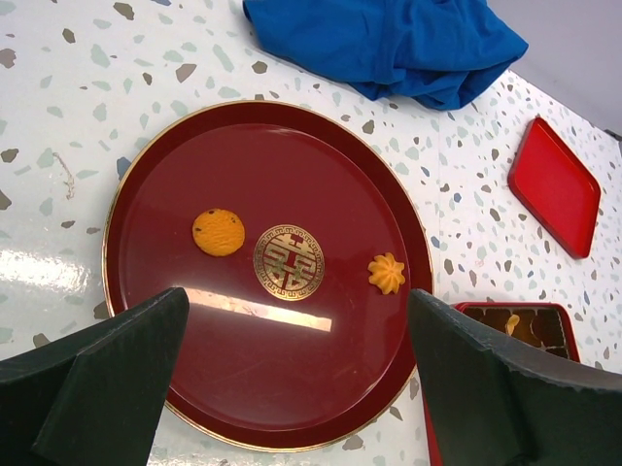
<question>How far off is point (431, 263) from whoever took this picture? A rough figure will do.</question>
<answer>Roughly 16 in.</answer>
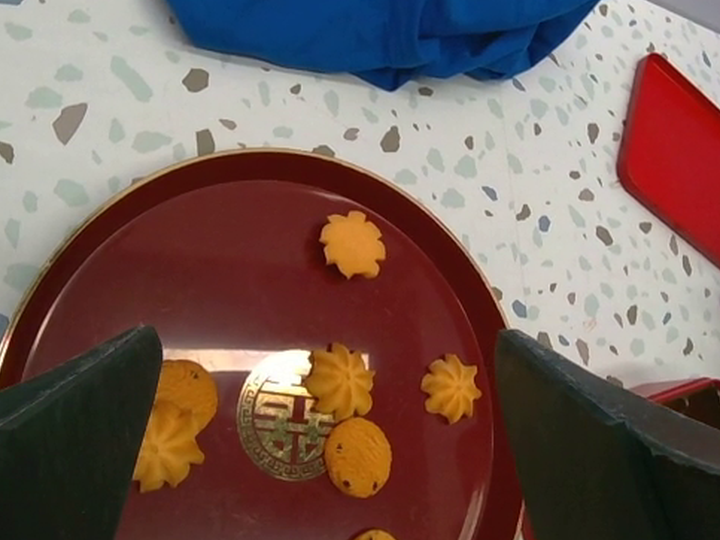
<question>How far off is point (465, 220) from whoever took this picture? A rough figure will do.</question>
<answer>Roughly 17 in.</answer>
